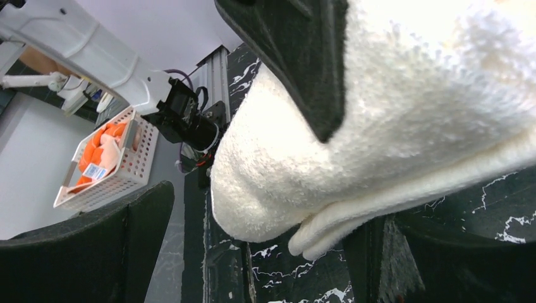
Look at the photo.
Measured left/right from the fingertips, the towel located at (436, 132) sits 0.046 m right.
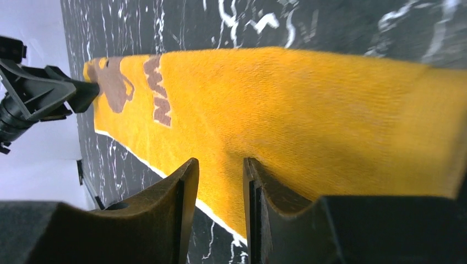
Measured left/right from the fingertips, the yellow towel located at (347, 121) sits 0.055 m right.
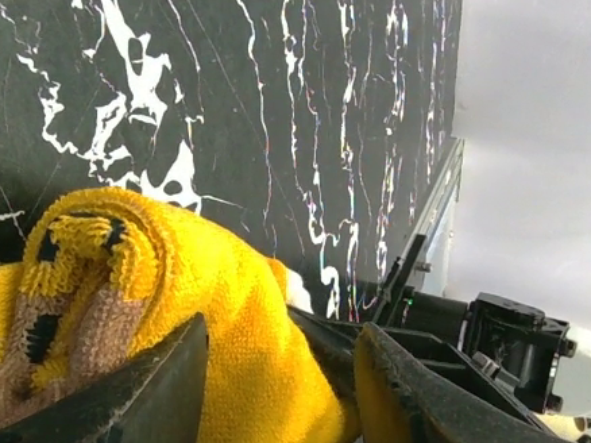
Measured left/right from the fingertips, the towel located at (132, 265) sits 0.028 m left.
